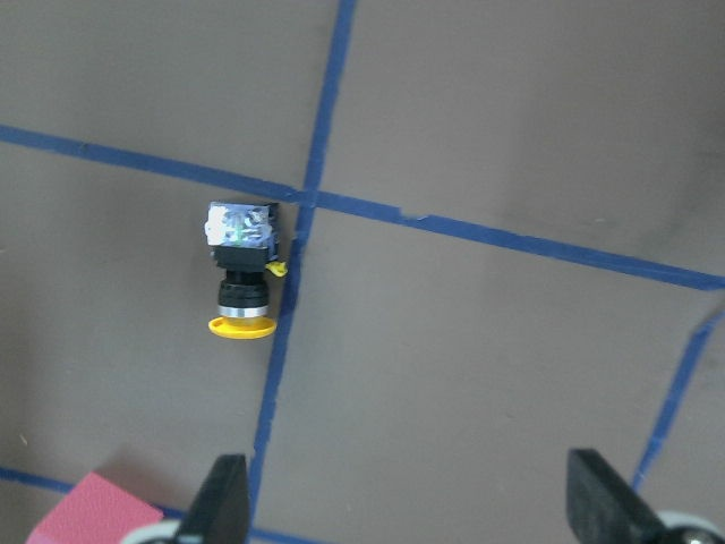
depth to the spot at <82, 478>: 36.7 cm
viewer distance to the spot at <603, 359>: 31.7 cm
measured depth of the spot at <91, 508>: 34.0 cm
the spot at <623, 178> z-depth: 29.3 cm
